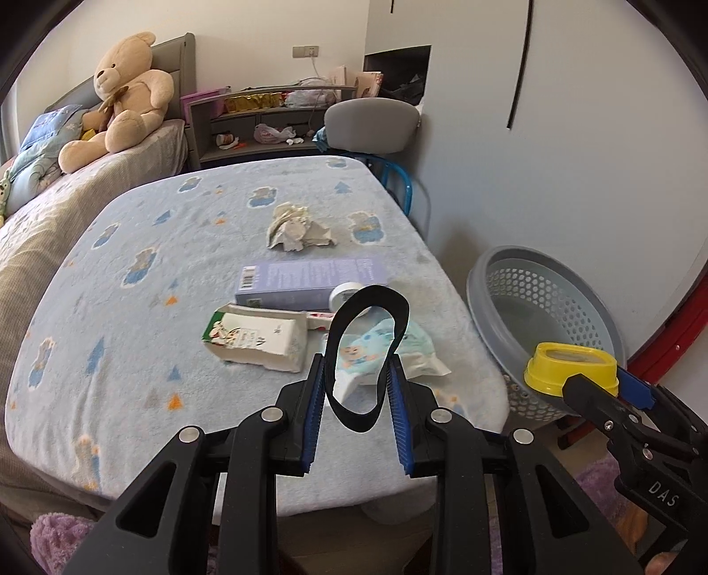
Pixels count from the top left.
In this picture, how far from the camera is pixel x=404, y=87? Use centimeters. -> It's roughly 115 centimeters from the lens.
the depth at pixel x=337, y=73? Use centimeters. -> That's 115 centimeters.
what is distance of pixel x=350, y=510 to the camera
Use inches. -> About 18 inches.
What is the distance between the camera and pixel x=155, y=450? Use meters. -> It's roughly 0.15 meters from the lens.
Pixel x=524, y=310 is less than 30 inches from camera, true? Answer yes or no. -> yes
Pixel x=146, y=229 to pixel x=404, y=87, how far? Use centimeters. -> About 147 centimeters apart.
